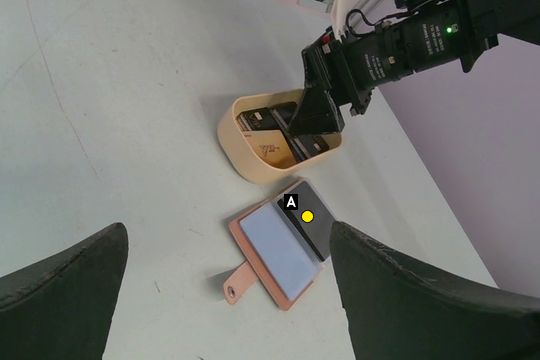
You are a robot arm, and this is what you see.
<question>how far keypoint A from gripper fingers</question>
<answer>Close to 268mm.</answer>
